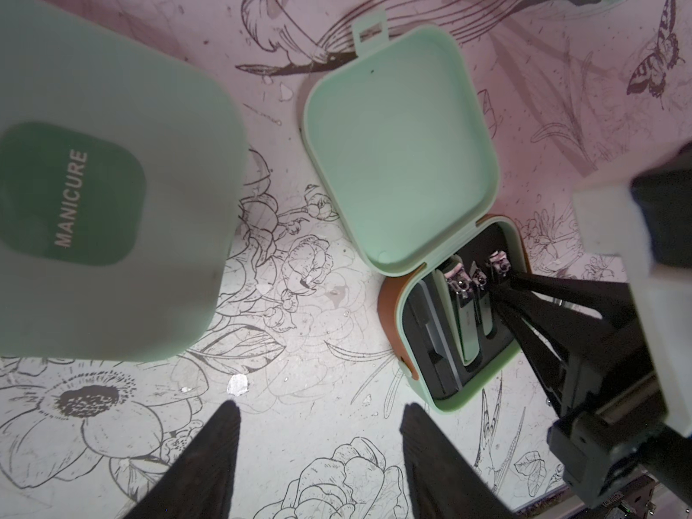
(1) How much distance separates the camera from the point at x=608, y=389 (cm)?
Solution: Approximately 13.6 cm.
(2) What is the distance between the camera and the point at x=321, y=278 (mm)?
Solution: 166 mm or so.
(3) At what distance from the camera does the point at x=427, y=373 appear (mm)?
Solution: About 198 mm from the camera.
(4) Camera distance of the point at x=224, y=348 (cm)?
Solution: Roughly 14.9 cm from the viewpoint.
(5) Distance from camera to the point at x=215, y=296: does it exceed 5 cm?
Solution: Yes.
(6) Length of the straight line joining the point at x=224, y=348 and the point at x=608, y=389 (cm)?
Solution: I get 17.8 cm.
